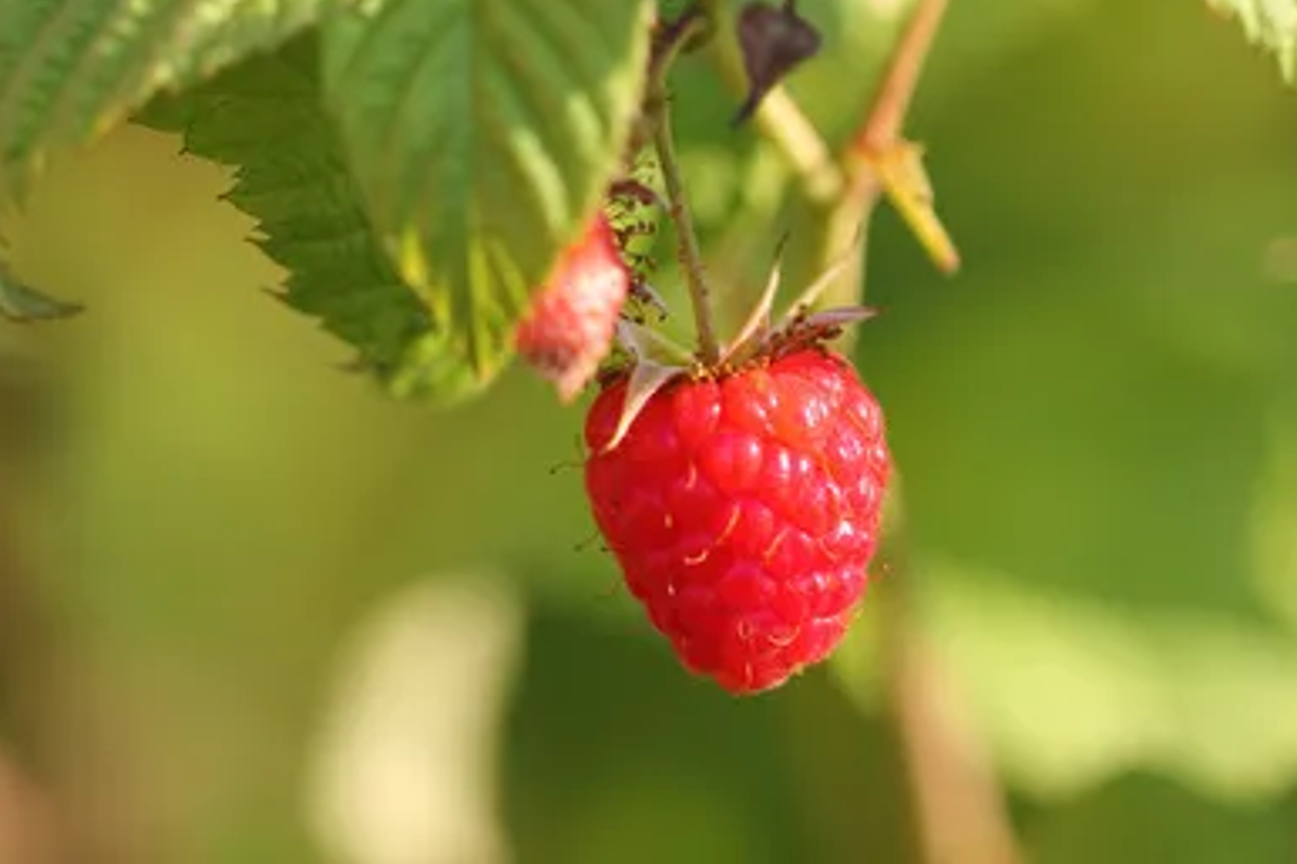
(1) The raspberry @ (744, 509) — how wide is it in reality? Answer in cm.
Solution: 1.8 cm, roughly.
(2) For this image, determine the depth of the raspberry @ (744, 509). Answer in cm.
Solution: Roughly 25.5 cm from the viewpoint.
